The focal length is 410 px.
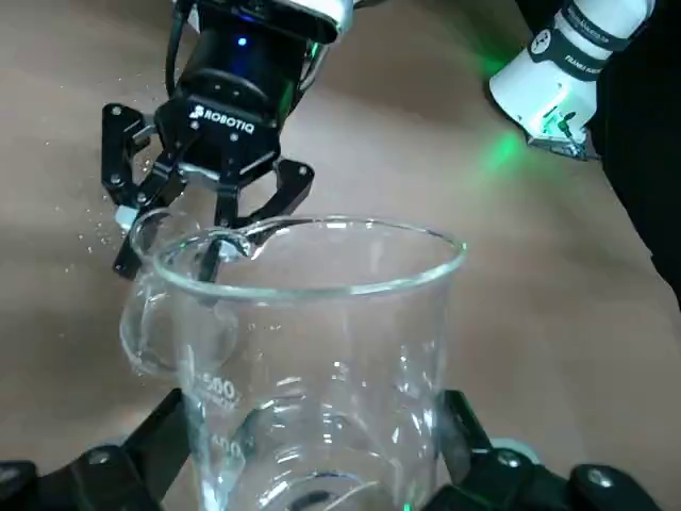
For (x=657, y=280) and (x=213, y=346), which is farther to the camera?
(x=657, y=280)

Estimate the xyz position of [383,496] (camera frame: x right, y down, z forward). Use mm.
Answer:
(16, 94, 163)

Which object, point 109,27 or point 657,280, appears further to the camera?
point 657,280

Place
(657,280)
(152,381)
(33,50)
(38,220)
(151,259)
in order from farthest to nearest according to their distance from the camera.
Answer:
(657,280) → (33,50) → (38,220) → (152,381) → (151,259)

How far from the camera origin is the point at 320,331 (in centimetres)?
15.7

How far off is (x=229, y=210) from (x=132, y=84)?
1.003 ft

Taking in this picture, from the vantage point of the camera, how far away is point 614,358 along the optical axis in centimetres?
54.5

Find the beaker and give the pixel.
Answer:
(308, 362)

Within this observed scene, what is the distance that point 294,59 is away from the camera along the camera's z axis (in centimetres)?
27.8

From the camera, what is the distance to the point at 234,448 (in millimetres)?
137

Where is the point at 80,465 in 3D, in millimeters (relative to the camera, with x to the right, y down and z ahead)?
(-60, 47, 94)

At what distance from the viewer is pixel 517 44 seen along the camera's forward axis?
3.119ft

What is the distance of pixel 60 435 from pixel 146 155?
26.0cm

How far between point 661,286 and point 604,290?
154 millimetres

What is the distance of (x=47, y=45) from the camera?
0.432m

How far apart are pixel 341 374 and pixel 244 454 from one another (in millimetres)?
46

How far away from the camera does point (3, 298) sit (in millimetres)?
307

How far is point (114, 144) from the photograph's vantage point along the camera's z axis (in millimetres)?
243
